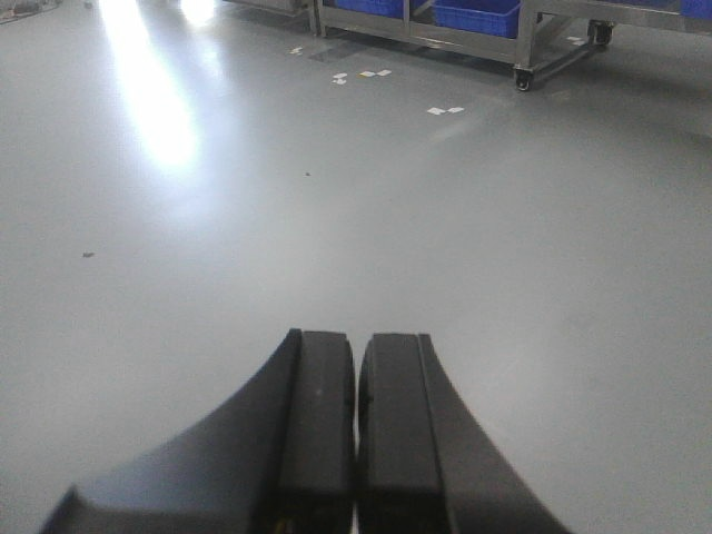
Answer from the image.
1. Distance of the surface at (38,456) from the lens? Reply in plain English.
Seen from the camera, the surface at (38,456) lies at a depth of 1.11 meters.
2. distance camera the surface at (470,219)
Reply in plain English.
Relative to the camera, the surface at (470,219) sits at a depth of 1.66 meters.
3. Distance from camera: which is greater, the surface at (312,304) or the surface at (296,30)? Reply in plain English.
Comparing how far the surface at (312,304) and the surface at (296,30) are from the camera, the farther is the surface at (296,30).
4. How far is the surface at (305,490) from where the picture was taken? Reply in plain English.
The distance from the camera to the surface at (305,490) is 0.08 meters.
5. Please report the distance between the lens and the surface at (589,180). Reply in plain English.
Relative to the camera, the surface at (589,180) sits at a depth of 1.78 meters.
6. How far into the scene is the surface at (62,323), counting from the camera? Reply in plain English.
Along the camera's viewing axis, the surface at (62,323) is 1.43 meters out.
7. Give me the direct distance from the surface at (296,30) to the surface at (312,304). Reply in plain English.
The real-world distance between the surface at (296,30) and the surface at (312,304) is approximately 2.52 meters.
